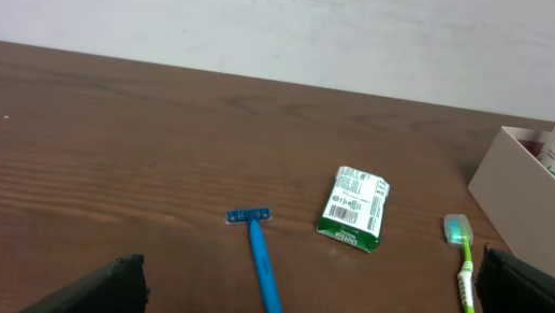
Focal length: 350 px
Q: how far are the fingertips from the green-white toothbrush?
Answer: My estimate: 31cm.
